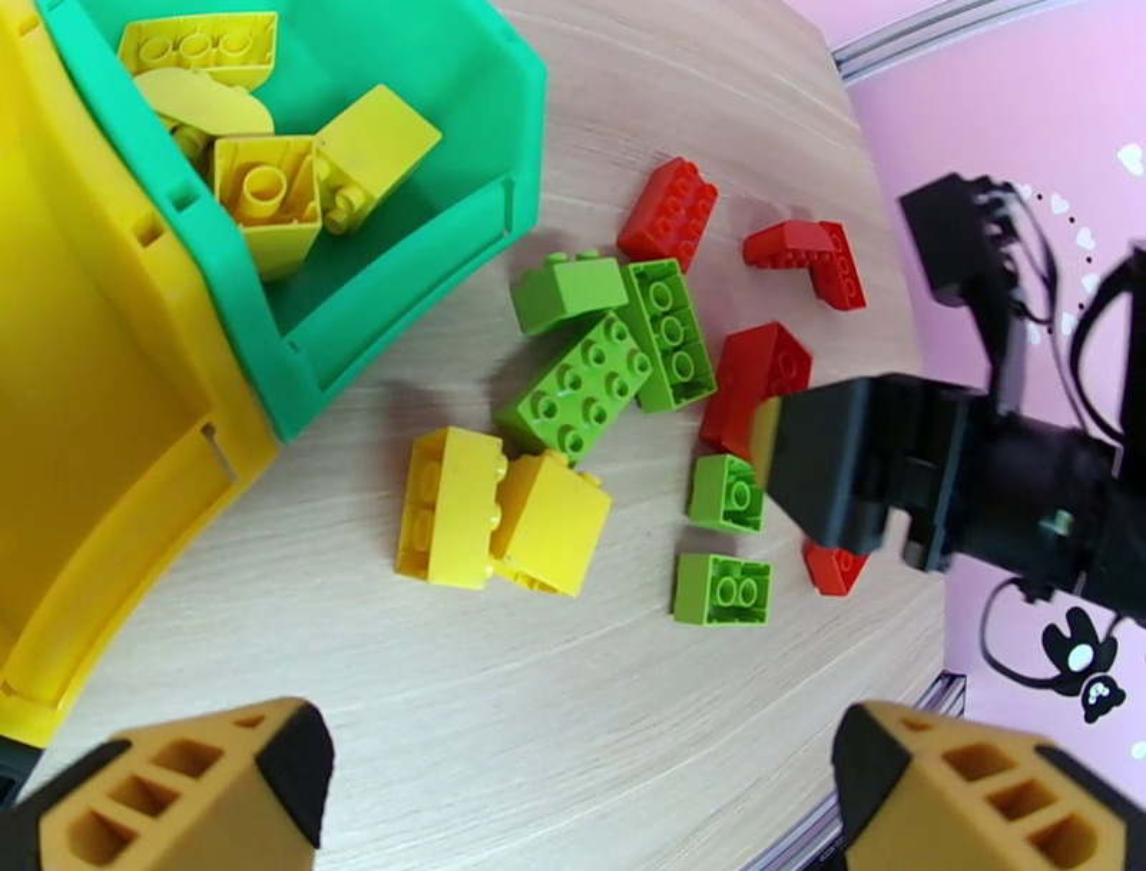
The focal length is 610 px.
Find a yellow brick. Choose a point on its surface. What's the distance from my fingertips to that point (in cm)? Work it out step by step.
Where the fingertips would meet: pixel (593, 742), depth ≈ 9.0 cm
Yellow brick: pixel (451, 512), depth ≈ 17.9 cm
Ahead = object depth − fingertip depth = 17.9 − 9.0 = 8.9 cm
Right of the fingertips ≈ -4.0 cm
Down from the fingertips ≈ -2.9 cm
Total distance = √(ahead² + right² + down²) = √(8.9² + (-4.0)² + (-2.9)²) = 10.2 cm
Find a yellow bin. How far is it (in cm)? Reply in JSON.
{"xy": [133, 424], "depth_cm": 14.5}
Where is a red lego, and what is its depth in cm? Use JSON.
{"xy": [666, 225], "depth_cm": 26.2}
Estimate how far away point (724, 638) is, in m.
0.289
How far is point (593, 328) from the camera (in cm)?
23.4
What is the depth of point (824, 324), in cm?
38.3
